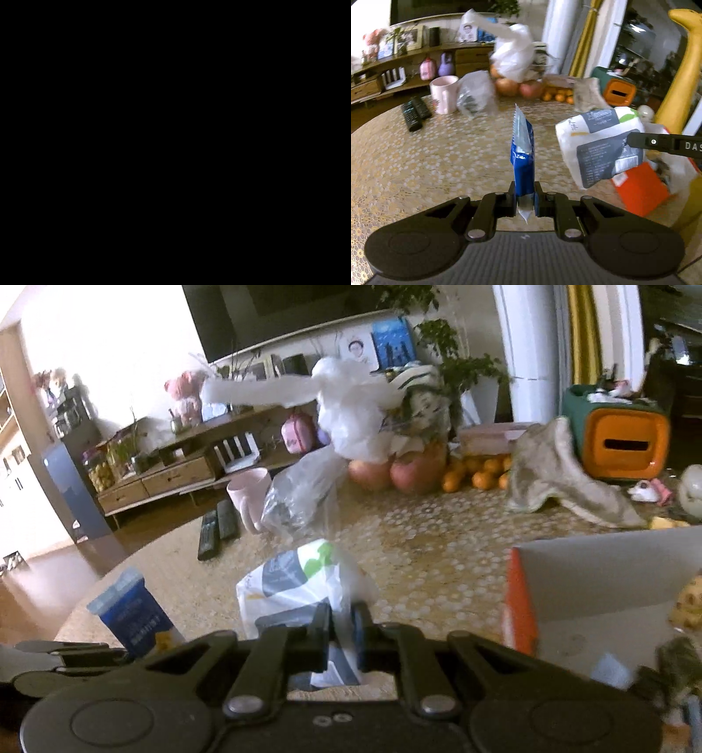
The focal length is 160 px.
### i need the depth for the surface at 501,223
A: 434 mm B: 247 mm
B

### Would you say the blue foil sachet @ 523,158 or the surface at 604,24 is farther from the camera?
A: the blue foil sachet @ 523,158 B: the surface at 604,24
B

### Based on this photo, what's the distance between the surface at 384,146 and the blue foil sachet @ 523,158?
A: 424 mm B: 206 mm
A

